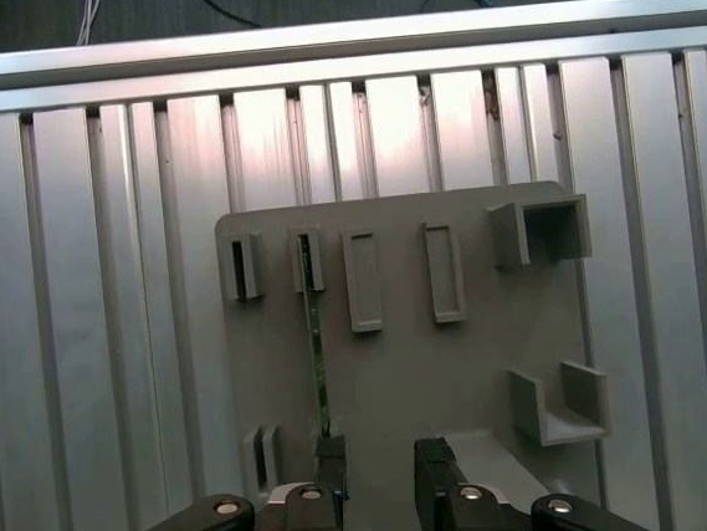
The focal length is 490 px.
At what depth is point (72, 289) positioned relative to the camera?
0.944 feet

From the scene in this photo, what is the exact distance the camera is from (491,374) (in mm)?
287

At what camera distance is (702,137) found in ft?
0.993

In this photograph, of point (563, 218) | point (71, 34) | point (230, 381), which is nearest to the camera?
point (563, 218)

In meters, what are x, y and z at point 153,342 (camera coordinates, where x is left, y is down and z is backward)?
(0.118, 0.046, -0.288)

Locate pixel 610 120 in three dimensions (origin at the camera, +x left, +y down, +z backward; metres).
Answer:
(-0.157, -0.089, -0.301)

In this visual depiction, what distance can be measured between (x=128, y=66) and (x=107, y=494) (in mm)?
253

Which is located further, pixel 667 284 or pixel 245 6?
pixel 245 6

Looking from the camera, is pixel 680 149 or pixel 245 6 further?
pixel 245 6

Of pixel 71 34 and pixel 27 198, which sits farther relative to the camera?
pixel 71 34

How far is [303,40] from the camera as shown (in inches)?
11.59

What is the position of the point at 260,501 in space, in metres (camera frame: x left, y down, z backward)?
(0.050, 0.126, -0.259)

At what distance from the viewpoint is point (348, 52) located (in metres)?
0.301

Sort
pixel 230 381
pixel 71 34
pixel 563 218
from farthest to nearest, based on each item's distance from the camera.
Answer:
1. pixel 71 34
2. pixel 230 381
3. pixel 563 218

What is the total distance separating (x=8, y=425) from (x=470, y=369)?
273 millimetres

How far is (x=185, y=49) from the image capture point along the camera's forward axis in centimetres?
29.2

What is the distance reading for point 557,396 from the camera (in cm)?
28.7

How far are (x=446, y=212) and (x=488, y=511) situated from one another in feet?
0.669

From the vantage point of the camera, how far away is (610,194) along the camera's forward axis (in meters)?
0.299

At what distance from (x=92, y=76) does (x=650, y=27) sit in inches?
13.52

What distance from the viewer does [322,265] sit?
0.933 feet

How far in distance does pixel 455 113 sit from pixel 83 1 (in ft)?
4.008

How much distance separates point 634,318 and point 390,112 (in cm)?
19.3
